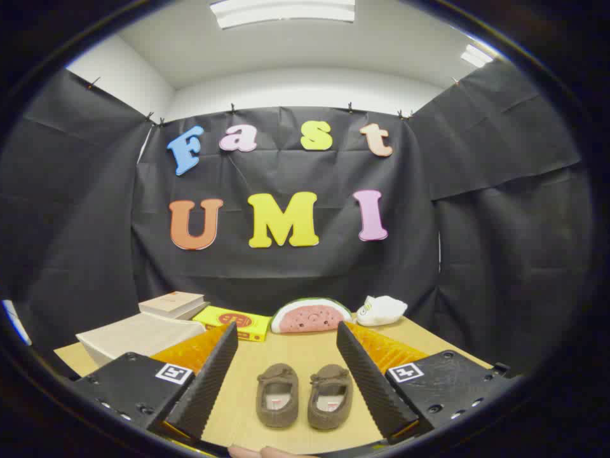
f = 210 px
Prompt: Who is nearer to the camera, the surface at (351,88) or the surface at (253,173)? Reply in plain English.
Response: The surface at (253,173) sits closer.

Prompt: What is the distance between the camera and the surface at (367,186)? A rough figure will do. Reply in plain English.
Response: The surface at (367,186) sits about 1109 mm away.

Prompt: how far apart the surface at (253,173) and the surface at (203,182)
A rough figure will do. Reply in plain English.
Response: Estimated: 321 mm.

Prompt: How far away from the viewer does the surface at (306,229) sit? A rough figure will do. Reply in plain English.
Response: Its depth is about 1054 mm.

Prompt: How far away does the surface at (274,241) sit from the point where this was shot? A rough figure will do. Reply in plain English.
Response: Maybe 1039 mm.

